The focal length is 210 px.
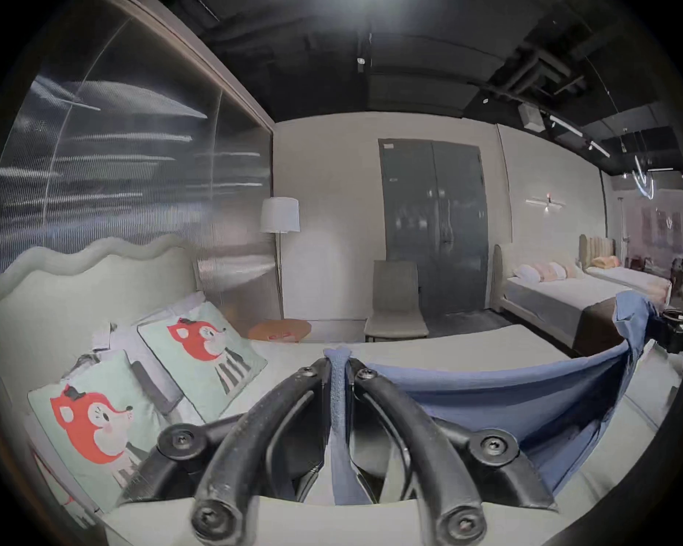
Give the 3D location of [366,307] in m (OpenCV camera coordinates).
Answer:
(0.317, 0.430, 2.593)

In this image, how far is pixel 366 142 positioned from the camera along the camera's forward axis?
90.09 inches

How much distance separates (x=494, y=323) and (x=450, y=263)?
0.969 meters

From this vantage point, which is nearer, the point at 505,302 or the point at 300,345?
the point at 300,345

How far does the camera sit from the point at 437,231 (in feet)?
7.896

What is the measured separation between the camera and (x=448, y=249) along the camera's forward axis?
95.75 inches

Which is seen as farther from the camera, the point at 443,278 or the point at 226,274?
the point at 443,278

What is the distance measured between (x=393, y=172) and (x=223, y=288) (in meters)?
2.246

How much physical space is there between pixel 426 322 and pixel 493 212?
1774 mm

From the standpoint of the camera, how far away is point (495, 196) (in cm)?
224.3

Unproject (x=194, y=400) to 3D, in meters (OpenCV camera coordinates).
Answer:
(-0.482, 0.416, 0.484)

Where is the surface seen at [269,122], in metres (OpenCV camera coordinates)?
(-0.937, -1.957, 2.143)

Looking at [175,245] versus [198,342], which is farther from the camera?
[175,245]

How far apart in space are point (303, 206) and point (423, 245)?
1555 mm

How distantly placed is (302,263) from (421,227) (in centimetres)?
153.8

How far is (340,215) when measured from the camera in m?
2.446

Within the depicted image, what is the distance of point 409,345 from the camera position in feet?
3.181

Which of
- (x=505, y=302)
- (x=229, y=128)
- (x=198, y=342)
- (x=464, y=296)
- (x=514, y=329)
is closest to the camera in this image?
(x=198, y=342)

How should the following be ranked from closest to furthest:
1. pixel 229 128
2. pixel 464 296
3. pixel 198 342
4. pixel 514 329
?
pixel 198 342 < pixel 514 329 < pixel 229 128 < pixel 464 296

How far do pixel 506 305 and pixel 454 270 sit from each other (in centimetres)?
87.0

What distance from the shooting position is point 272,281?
2.378 metres

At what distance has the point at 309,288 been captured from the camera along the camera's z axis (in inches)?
101.20
